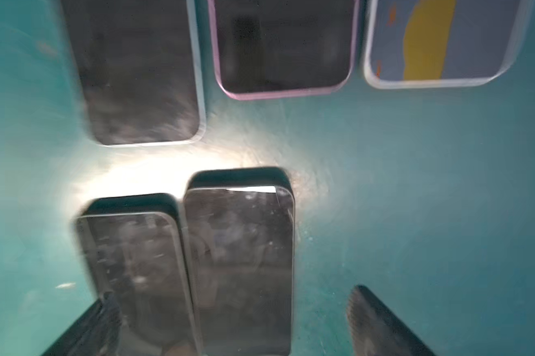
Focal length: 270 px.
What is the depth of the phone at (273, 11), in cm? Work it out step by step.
True span ≈ 7.6 cm
Edge pixels: (209, 11), (358, 11)
Span in the image = 358 - 209 = 149 px
Depth = focal length × true span / span in the image = 270 × 7.6 / 149 = 13.8 cm
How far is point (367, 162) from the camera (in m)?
0.169
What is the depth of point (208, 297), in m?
0.210
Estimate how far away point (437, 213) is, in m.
0.177
